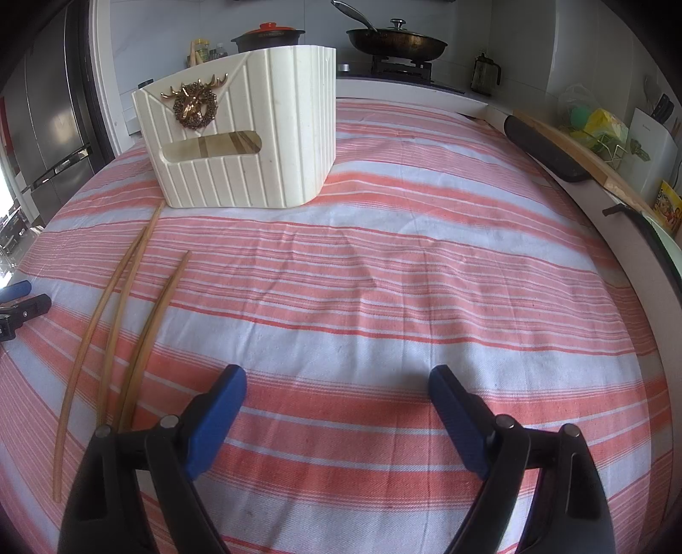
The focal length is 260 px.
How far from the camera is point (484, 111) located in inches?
17.03

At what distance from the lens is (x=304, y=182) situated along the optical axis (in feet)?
0.59

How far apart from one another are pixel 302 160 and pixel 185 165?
0.10 meters

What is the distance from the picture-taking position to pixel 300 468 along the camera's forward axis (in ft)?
0.29

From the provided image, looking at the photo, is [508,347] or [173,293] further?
[173,293]

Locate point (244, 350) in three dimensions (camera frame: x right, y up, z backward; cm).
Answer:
(-4.5, -2.7, -12.1)

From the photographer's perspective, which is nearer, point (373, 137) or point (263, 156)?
point (263, 156)

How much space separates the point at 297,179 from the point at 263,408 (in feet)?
0.49

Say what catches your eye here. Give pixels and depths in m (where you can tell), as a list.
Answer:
- chopsticks [118,323]: 0.124 m
- holder [247,141]: 0.149 m
- pan [396,41]

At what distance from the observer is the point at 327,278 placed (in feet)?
0.49

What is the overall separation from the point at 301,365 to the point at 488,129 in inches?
23.60

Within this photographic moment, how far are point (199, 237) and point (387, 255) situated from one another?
13.5 cm

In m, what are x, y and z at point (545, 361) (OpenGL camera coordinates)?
(0.120, -0.038, -0.111)

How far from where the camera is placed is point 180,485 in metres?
0.04

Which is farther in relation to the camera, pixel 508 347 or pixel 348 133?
pixel 348 133

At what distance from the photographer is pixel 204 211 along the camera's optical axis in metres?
0.19

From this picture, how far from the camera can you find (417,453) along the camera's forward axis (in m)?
0.09

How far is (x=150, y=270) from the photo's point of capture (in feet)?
0.50
